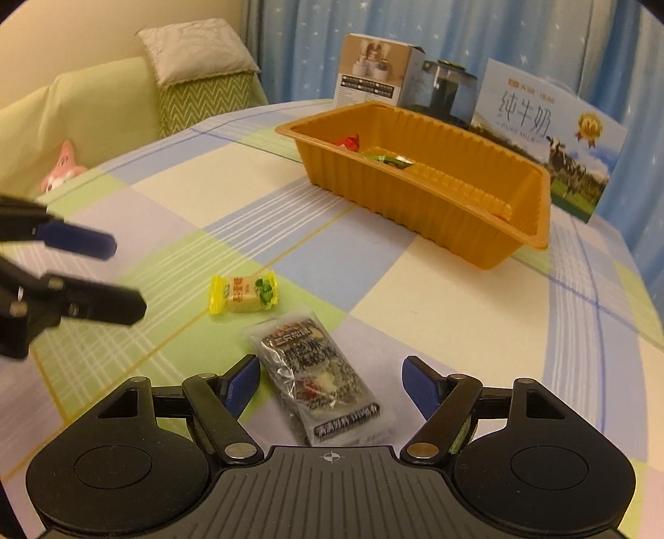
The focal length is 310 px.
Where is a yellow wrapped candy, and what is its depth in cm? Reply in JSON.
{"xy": [242, 294], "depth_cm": 19.0}
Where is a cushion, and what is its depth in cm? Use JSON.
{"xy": [199, 62], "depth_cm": 87.2}
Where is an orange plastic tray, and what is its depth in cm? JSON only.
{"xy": [419, 207], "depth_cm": 25.9}
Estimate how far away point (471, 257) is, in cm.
26.1
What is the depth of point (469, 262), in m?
0.27
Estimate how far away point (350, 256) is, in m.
0.25
